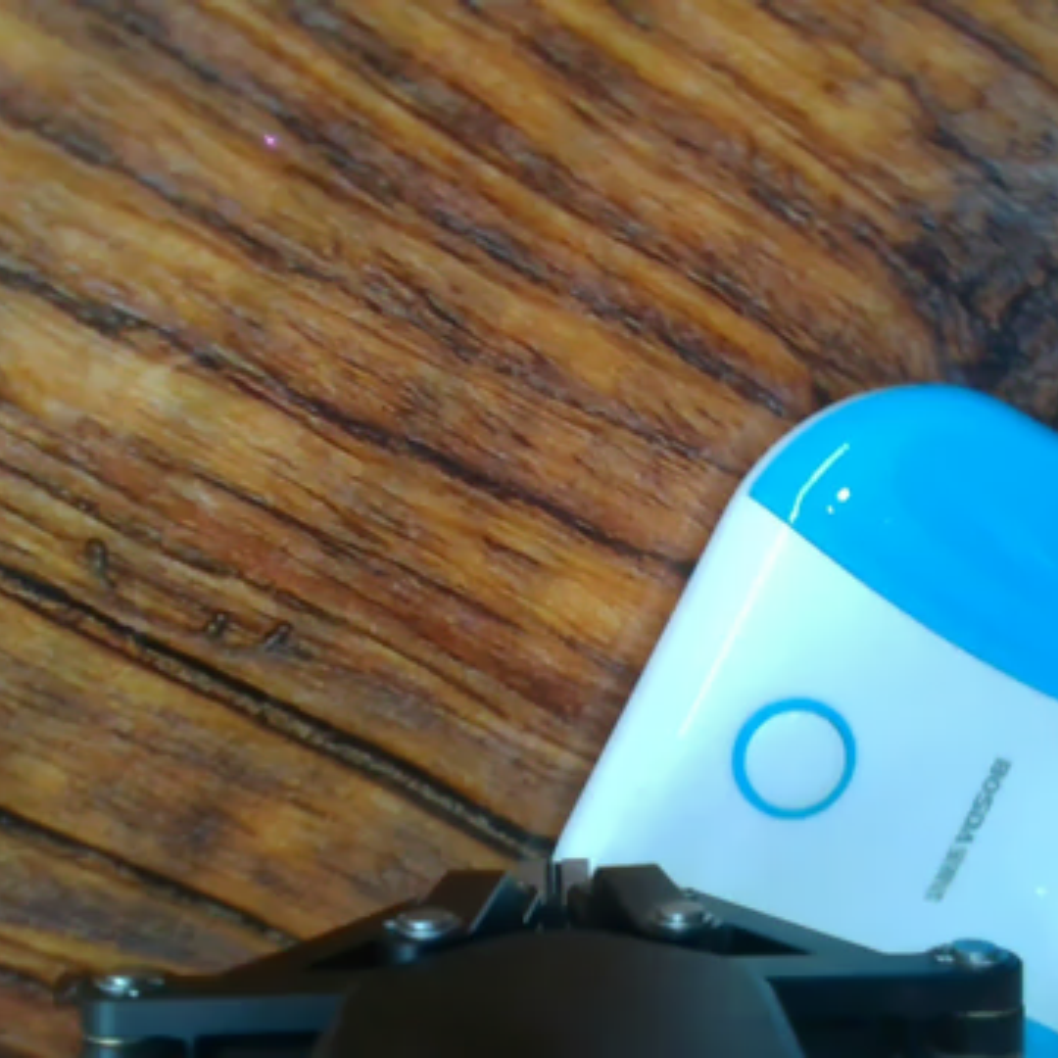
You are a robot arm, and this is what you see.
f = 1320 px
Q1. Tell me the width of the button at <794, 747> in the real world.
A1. about 1.0 inches

